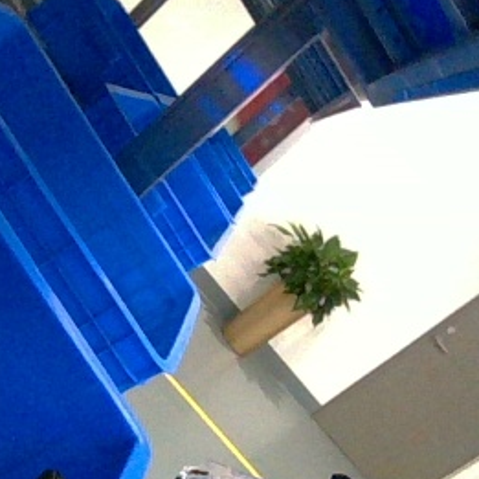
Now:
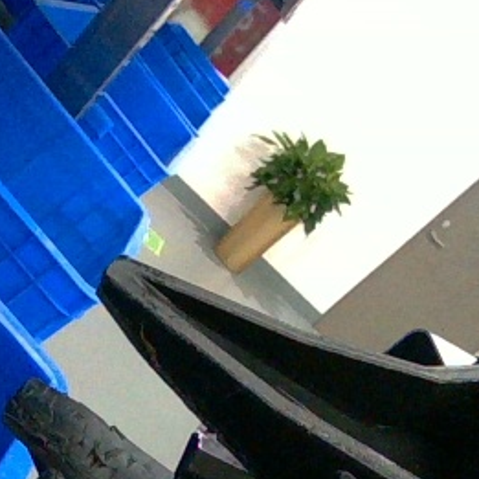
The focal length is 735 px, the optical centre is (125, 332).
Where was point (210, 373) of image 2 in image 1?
moved
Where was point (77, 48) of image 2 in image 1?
[143, 137]
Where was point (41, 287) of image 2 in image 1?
[115, 352]
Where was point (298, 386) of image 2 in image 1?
moved
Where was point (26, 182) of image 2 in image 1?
[90, 253]
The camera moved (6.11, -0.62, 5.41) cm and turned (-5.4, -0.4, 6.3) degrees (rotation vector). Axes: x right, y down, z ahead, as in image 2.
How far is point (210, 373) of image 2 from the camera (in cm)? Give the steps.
Match in image 1: it moved, so can't triangulate
Estimated depth ≈ 11.4 cm
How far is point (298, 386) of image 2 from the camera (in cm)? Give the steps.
Match in image 1: it moved, so can't triangulate
Estimated depth ≈ 13.5 cm
